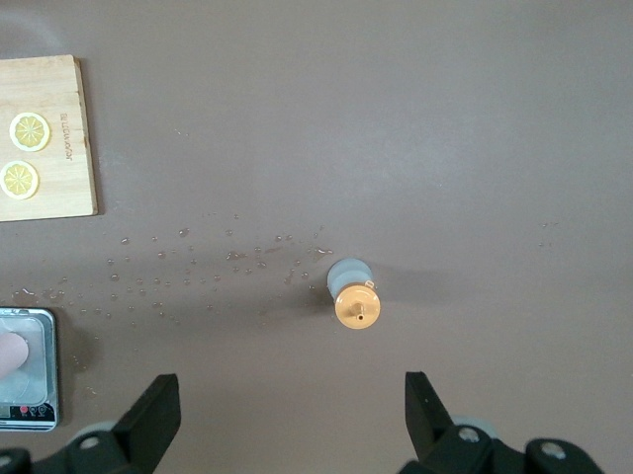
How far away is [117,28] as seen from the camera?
0.574 m

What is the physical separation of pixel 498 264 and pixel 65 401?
0.746 m

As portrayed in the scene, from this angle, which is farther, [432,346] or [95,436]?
[432,346]

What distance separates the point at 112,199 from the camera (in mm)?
601

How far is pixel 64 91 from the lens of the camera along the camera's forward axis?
1.867 feet

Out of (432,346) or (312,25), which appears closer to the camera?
(312,25)

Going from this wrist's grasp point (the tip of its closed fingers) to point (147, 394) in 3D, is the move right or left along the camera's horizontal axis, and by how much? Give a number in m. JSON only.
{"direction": "left", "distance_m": 0.047}

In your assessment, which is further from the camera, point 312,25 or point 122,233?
point 122,233

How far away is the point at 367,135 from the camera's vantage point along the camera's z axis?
1.915 feet

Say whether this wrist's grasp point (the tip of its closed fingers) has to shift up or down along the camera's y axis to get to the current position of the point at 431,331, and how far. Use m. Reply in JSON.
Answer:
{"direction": "down", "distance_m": 0.089}

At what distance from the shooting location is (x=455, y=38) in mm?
566

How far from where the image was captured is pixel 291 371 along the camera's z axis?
24.53 inches

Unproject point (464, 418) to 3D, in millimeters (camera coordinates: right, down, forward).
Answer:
(239, 296, 625)

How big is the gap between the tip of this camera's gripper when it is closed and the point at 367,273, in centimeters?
42.1

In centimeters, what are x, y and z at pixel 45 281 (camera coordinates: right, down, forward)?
(-44.3, 7.1, 61.5)

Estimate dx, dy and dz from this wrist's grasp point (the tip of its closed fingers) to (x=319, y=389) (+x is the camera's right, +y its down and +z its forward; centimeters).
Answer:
(1.3, 18.8, 46.1)

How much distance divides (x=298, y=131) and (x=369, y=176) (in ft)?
0.422

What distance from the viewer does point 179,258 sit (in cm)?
60.8

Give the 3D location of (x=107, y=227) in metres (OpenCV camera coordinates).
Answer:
(-0.337, -0.017, 0.606)

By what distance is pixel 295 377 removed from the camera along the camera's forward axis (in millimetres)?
624

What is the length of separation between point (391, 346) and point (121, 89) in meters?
0.584

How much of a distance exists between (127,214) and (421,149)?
0.472 m

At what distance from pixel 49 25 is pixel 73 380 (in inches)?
22.18

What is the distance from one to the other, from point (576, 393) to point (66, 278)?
0.848 m

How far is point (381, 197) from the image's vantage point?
1.945 ft
